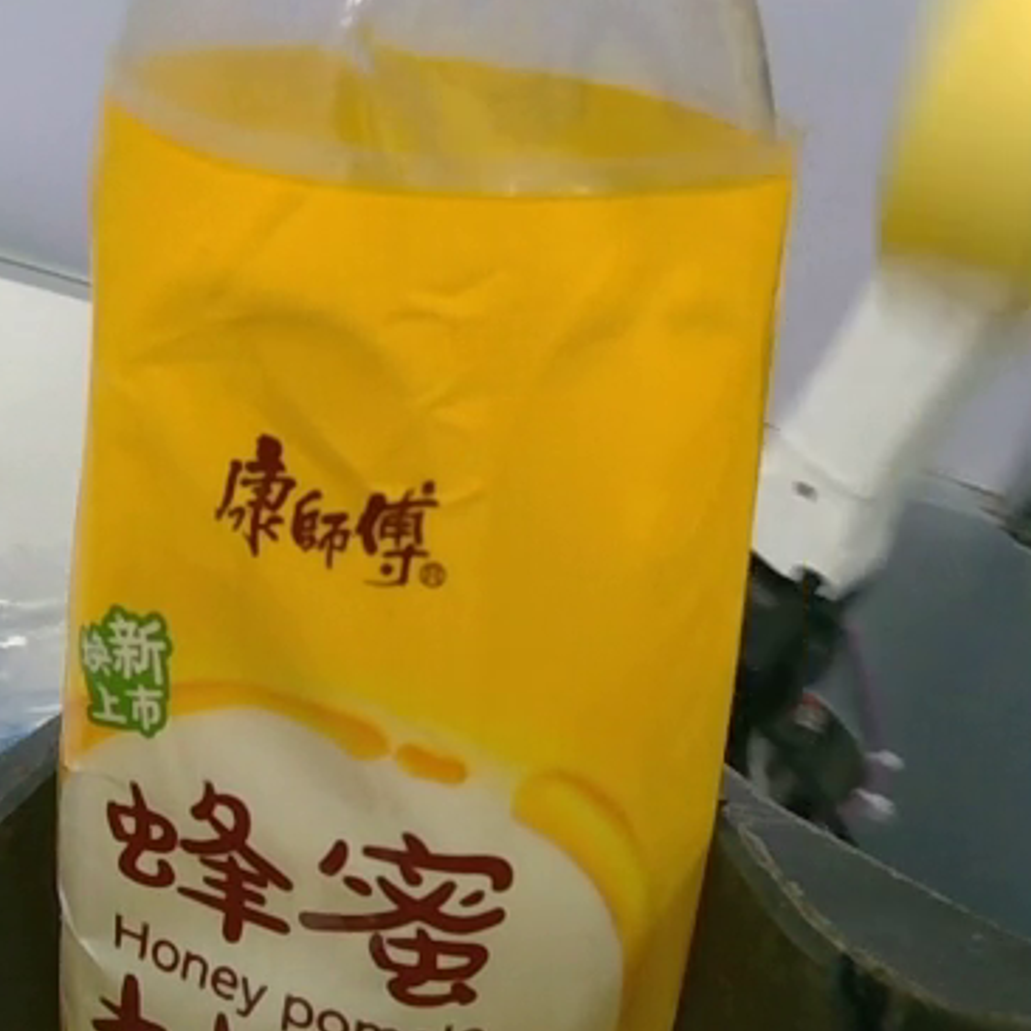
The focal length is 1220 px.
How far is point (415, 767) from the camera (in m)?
0.08
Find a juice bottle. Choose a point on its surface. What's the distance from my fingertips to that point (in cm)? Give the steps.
Where the fingertips would meet: pixel (371, 734), depth ≈ 14.9 cm
Juice bottle: pixel (421, 612), depth ≈ 7.9 cm
Ahead = object depth − fingertip depth = 7.9 − 14.9 = -7.0 cm
Right of the fingertips ≈ 0.6 cm
Down from the fingertips ≈ -1.6 cm
Straight-line distance = √(ahead² + right² + down²) = √((-7.0)² + 0.6² + (-1.6)²) = 7.2 cm
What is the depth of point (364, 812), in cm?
8.2
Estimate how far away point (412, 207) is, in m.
0.07
